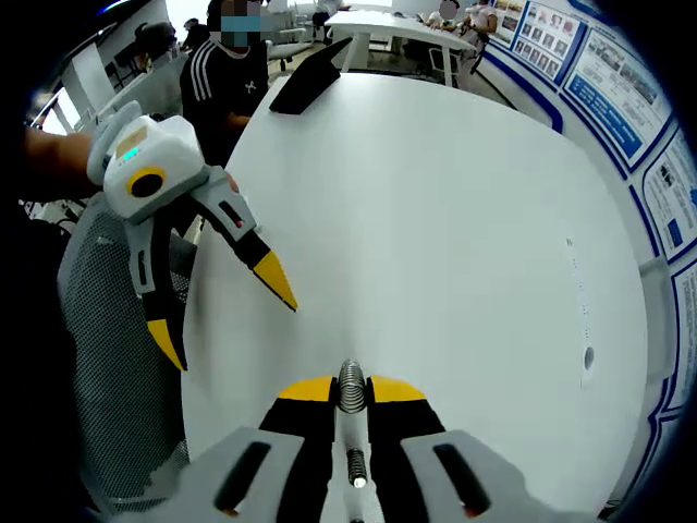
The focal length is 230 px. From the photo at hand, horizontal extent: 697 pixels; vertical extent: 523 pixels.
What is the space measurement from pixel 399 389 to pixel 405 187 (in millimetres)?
258

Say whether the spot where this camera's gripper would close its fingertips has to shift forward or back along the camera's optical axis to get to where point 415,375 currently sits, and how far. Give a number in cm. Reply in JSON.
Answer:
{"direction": "forward", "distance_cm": 7.9}

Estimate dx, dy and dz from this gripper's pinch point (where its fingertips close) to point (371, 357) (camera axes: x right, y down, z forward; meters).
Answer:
(0.014, 0.023, 0.085)

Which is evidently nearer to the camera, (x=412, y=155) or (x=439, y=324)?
(x=439, y=324)

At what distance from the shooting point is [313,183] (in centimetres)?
27.9

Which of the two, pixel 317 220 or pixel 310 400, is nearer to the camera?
pixel 310 400

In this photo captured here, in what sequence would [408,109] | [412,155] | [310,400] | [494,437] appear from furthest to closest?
[408,109]
[412,155]
[494,437]
[310,400]

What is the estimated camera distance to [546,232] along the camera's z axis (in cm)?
27.8

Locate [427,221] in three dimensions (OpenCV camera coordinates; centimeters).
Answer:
(9.1, -5.9, 26.6)

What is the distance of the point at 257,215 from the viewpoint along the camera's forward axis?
26.0 centimetres

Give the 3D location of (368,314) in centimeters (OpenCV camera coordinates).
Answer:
(1.6, 4.4, 22.5)

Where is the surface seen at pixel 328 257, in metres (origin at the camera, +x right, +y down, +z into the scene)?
(-0.026, -0.013, 0.244)

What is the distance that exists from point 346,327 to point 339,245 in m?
0.088

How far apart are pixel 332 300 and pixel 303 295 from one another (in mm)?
30

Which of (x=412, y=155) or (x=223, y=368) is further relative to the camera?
(x=412, y=155)

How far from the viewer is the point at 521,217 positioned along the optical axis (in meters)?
0.283

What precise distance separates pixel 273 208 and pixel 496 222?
0.299 metres

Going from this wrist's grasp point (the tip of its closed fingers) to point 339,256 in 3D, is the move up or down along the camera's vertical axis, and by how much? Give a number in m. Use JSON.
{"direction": "up", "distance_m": 0.076}

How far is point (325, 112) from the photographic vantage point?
344 mm

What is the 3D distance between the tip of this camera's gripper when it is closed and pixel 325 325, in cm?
9.9

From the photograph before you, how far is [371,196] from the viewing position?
275 mm

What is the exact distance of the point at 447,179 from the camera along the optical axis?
29.5 centimetres

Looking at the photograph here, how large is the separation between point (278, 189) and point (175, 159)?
18.6 cm

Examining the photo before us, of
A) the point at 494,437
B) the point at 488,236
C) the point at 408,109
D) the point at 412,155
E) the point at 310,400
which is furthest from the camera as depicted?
the point at 408,109

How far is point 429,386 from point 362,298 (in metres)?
0.115

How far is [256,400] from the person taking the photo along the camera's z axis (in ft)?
0.617

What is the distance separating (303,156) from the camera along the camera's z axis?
0.298m
